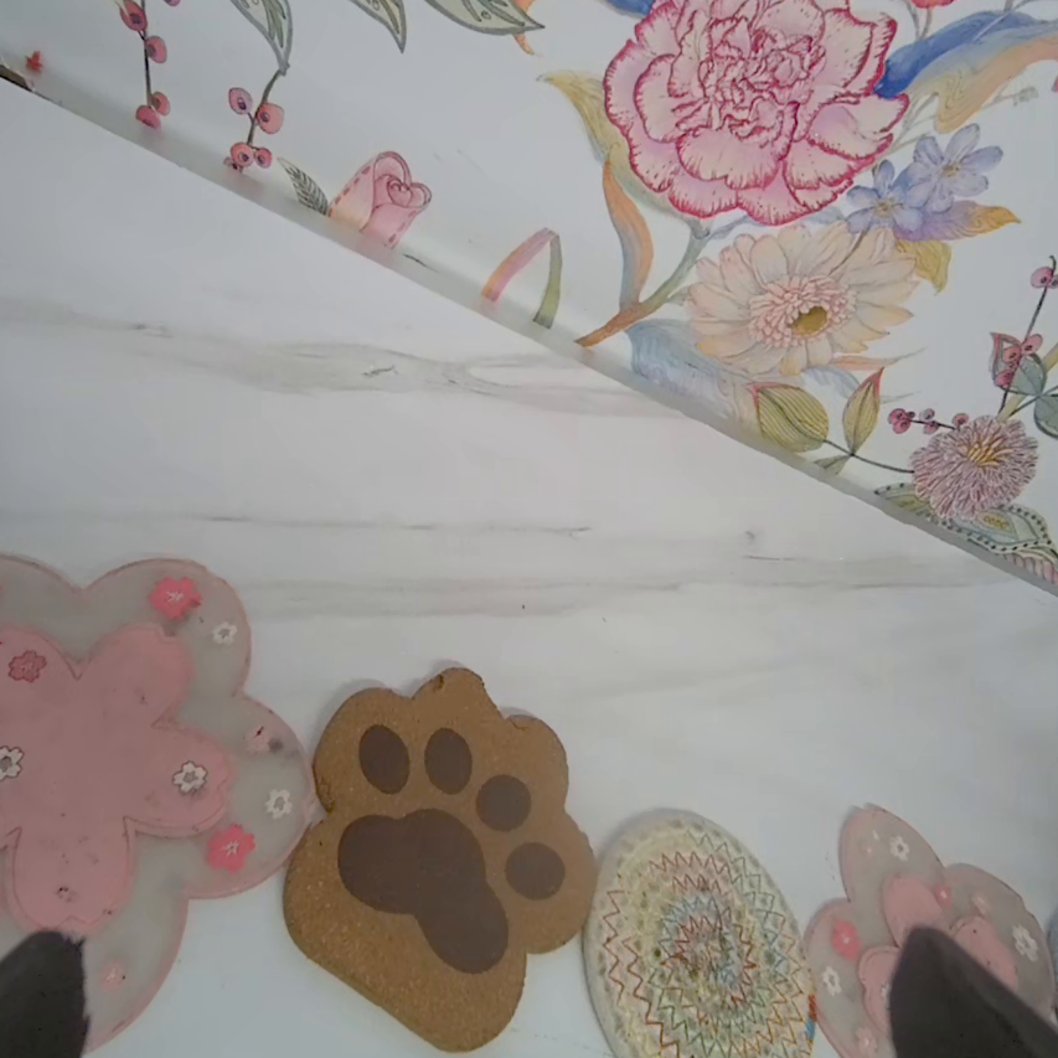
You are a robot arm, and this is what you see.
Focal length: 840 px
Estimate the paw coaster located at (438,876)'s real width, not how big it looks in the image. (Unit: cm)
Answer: 11.1 cm
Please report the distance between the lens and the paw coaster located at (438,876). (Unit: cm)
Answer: 30.0 cm
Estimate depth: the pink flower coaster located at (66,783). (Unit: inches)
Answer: 10.6 in
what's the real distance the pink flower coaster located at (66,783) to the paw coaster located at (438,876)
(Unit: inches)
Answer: 5.1 in
